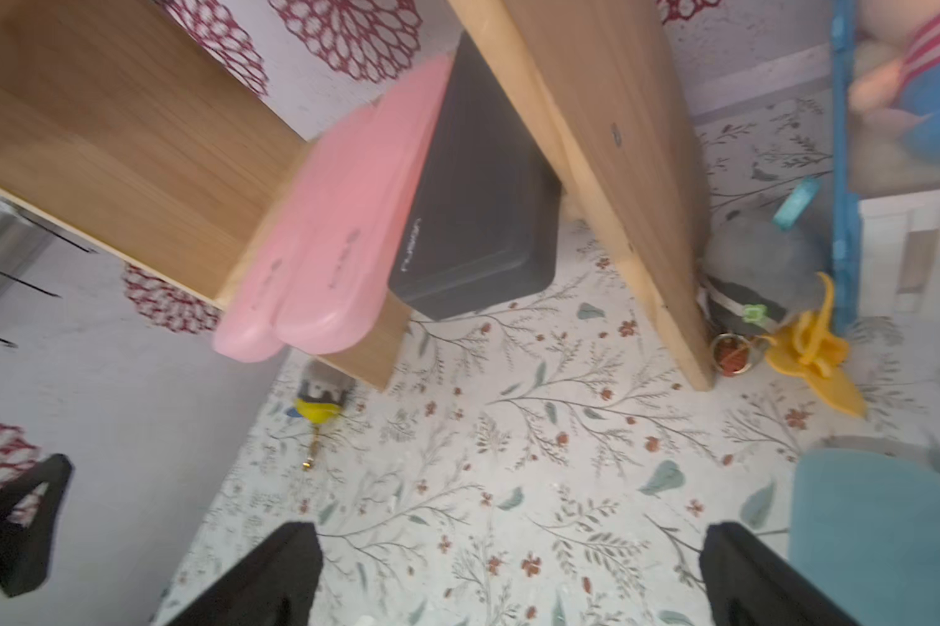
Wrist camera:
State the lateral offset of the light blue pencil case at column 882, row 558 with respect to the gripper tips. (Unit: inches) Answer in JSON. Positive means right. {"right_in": 8}
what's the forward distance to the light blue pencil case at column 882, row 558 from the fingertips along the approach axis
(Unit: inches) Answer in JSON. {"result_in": 3}
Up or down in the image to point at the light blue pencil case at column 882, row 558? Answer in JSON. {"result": "down"}
